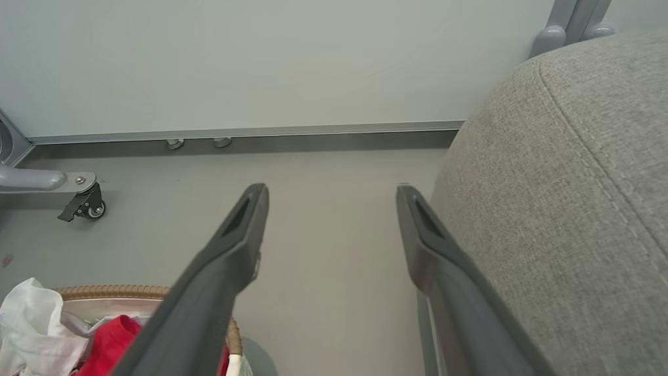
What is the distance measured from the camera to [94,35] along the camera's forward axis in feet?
1.456

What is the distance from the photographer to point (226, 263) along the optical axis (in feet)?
0.259

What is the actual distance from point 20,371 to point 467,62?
2.157 feet

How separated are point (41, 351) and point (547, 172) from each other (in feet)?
1.468

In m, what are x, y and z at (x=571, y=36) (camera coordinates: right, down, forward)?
(0.328, -0.209, 0.434)

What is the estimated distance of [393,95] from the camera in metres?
0.515

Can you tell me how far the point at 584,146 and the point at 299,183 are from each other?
1.525 ft

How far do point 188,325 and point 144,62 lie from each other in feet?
1.778

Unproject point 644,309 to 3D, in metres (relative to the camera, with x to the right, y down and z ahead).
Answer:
(0.105, 0.041, 0.111)

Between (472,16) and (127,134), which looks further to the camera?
(127,134)

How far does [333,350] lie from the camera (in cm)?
40.0

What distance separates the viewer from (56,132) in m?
0.591

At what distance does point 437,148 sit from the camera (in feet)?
2.020

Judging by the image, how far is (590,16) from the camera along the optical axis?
41.1cm

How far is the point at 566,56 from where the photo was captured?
201 mm

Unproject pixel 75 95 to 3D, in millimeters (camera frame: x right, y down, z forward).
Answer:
(-456, -162, 527)

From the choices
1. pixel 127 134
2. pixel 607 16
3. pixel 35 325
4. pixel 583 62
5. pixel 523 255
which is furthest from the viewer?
pixel 127 134

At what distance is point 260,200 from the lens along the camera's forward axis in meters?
0.098

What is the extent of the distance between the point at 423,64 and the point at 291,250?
0.344 m

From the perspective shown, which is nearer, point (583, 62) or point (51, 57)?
point (583, 62)

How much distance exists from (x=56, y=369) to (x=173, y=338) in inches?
14.58

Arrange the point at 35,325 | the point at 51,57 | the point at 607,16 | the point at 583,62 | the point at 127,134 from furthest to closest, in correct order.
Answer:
the point at 127,134, the point at 51,57, the point at 607,16, the point at 35,325, the point at 583,62

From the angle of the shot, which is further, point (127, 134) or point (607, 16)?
point (127, 134)
